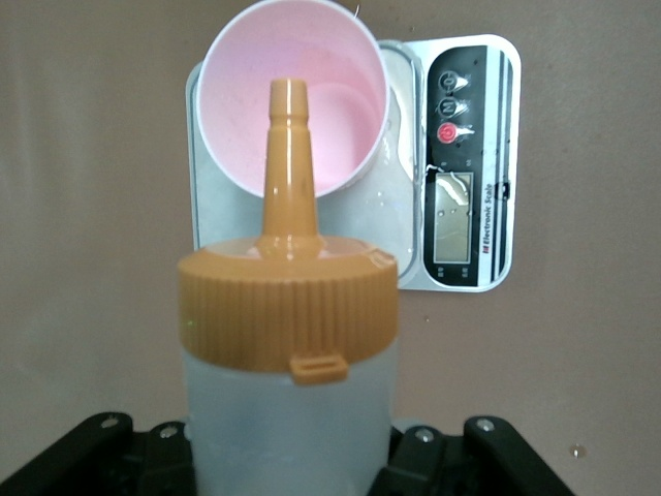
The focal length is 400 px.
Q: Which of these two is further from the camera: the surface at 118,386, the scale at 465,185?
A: the surface at 118,386
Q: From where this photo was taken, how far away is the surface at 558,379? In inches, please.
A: about 10.2 in
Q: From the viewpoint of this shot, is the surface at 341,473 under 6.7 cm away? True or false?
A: false
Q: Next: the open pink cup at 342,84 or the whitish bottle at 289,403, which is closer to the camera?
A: the whitish bottle
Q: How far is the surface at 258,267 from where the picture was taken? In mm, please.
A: about 69 mm
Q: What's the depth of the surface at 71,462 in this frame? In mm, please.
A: about 85 mm
